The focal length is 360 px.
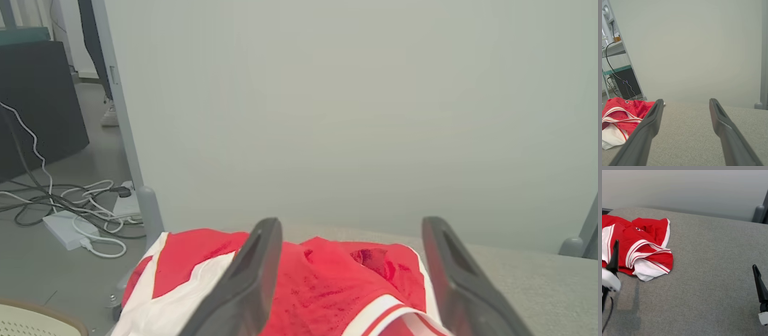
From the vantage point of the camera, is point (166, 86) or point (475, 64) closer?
point (475, 64)

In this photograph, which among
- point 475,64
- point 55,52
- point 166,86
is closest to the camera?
point 475,64

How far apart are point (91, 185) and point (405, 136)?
53.89 inches

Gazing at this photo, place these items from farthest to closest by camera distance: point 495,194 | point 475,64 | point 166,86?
1. point 166,86
2. point 495,194
3. point 475,64

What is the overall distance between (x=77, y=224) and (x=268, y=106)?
0.924 meters

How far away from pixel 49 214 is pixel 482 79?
1.417 m

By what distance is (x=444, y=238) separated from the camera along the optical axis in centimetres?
8.8

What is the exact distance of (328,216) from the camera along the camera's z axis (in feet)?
2.446

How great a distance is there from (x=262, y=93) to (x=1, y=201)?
1260mm

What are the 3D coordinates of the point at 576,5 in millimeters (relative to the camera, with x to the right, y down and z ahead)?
(429, -257, 503)

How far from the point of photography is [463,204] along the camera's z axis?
25.98 inches

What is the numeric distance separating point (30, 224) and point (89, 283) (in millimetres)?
426

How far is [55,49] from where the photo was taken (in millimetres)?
1693

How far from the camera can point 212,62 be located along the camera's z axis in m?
0.695

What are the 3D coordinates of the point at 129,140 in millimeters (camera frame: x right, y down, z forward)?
(-346, -55, 807)

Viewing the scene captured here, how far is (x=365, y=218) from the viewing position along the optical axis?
28.63 inches

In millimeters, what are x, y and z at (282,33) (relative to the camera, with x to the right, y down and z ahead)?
(-25, -230, 641)

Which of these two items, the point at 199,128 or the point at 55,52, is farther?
the point at 55,52

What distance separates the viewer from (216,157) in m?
0.767

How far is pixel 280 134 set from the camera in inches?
27.96

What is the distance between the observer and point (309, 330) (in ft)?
0.702

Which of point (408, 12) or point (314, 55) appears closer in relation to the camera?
point (408, 12)

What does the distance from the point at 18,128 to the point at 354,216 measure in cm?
139.4
